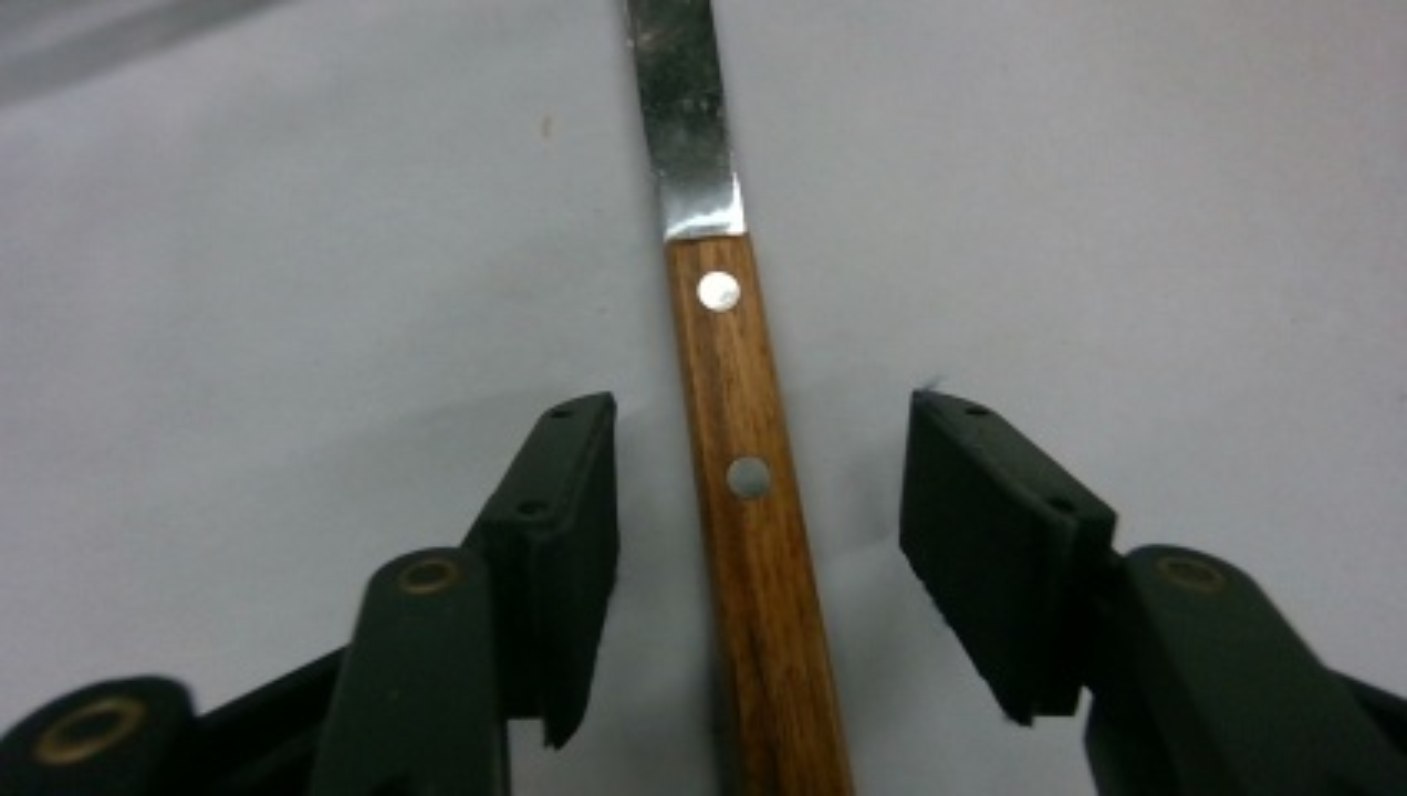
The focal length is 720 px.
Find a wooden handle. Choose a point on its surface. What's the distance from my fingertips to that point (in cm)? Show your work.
Where the fingertips would meet: pixel (768, 440), depth ≈ 11.2 cm
Wooden handle: pixel (794, 764), depth ≈ 9.2 cm
Forward = object depth - fingertip depth = 9.2 - 11.2 = -2.0 cm
Right of the fingertips ≈ 0.2 cm
Down from the fingertips ≈ 4.1 cm
Distance = sqrt(forward^2 + right^2 + down^2) = sqrt((-2.0)^2 + 0.2^2 + 4.1^2) = 4.6 cm
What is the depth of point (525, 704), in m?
0.068
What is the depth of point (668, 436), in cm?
11.0
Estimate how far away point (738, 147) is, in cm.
11.8
